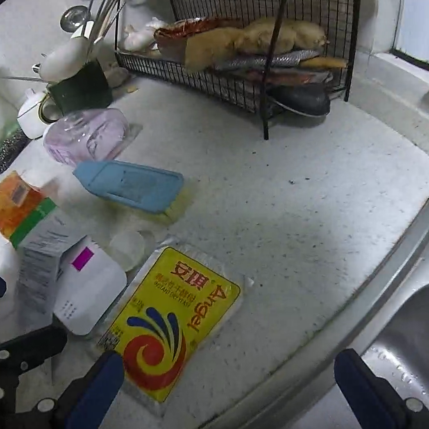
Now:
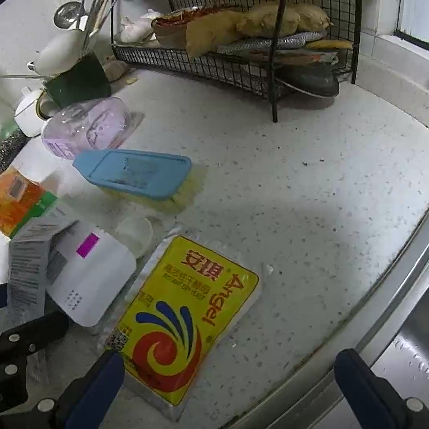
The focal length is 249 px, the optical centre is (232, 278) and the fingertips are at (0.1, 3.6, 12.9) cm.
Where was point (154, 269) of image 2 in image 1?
[146, 277]
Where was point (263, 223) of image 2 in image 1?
[247, 238]
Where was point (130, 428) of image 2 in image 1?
[118, 423]
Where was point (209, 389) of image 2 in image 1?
[192, 389]
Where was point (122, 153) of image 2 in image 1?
[120, 166]
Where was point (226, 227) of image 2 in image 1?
[213, 241]
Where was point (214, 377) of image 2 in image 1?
[197, 378]
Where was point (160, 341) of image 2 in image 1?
[148, 344]
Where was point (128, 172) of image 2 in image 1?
[125, 184]
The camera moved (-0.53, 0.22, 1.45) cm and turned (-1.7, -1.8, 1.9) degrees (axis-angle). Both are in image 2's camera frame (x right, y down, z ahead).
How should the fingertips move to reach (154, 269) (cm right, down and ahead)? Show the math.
Match in image 1: (146, 277)
Lens distortion: small
Corrected for the turn = (146, 277) rotated by (1.7, 1.8, -1.9) degrees = (155, 272)
Disparity in y = 272 − 269 = 3 px, too small to triangulate
Estimated depth ≈ 16.4 cm
Right of the camera ≈ -5.3 cm
Down from the camera ≈ -0.7 cm
From the fingertips = (right, down, depth) − fingertips = (-5.3, -0.7, 16.4) − (0.1, 3.6, 12.9) = (-5.4, -4.3, 3.5) cm
If I closed now, would that point be between the fingertips? no
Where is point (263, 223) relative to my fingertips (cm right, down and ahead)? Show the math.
Match in image 1: (247, 238)
Lens distortion: small
Corrected for the turn = (247, 238) rotated by (1.7, 1.8, -1.9) degrees = (253, 230)
Disparity in x = 253 − 263 = -10 px
Pixels from centre = 253 − 232 = 21 px
Depth = (focal length × move right − pixels from centre × move ahead) ÷ disparity = (249 × (-0.53) − 21 × 1.45) ÷ (-10) = (-131.97 − 30.45) ÷ (-10) = -162.42 ÷ (-10) = 16.2 cm
Right of the camera = (x − centre x) × depth ÷ focal length = (263 − 232) × 16.2 ÷ 249 = 2.0 cm
Down from the camera = (y − centre y) × depth ÷ focal length = (223 − 278) × 16.2 ÷ 249 = -3.6 cm
From the fingertips = (right, down, depth) − fingertips = (2.0, -3.6, 16.2) − (0.1, 3.6, 12.9) = (1.9, -7.2, 3.3) cm
If I closed now, would that point be between the fingertips? no
